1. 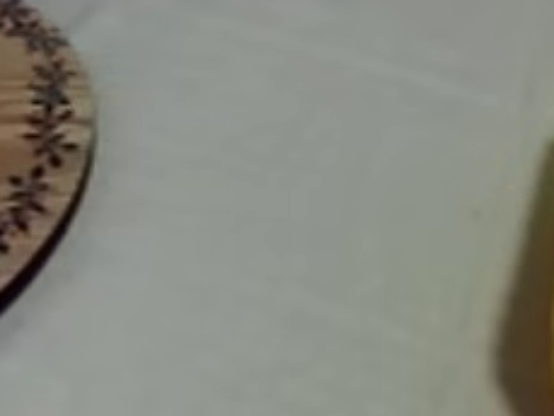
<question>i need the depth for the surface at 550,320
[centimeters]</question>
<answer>It's roughly 35.8 cm from the lens.</answer>
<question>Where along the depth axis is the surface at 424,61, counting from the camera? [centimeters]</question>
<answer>The camera is 48.3 cm from the surface at 424,61.</answer>
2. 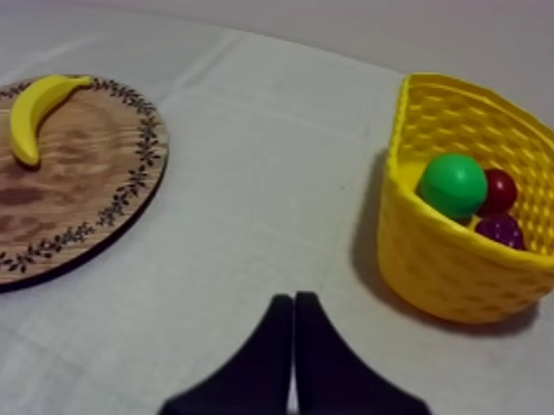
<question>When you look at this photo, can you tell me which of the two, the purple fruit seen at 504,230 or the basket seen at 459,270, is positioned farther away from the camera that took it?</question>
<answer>The purple fruit.</answer>
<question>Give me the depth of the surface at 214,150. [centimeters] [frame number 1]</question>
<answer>41.5 cm from the camera.</answer>
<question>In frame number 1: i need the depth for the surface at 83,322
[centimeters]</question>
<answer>The camera is 33.9 cm from the surface at 83,322.</answer>
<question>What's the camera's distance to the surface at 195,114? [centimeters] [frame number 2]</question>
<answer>Roughly 45.7 cm from the viewpoint.</answer>
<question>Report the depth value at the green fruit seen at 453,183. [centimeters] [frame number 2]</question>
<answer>It's roughly 35.3 cm from the lens.</answer>
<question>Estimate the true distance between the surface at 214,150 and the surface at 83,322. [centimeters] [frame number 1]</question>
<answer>Close to 11.0 cm.</answer>
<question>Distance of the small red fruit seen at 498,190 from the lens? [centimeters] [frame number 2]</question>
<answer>Roughly 37.5 cm from the viewpoint.</answer>
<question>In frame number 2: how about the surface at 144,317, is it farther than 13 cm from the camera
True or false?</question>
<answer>True</answer>
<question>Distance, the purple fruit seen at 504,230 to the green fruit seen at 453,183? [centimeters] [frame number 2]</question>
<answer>approx 6.0 cm</answer>
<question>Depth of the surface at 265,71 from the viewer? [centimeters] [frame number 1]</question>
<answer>46.3 cm or so.</answer>
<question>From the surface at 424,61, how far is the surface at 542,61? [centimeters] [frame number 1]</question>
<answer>About 6.9 cm, straight-line.</answer>
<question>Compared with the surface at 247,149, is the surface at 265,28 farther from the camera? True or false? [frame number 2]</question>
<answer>True</answer>
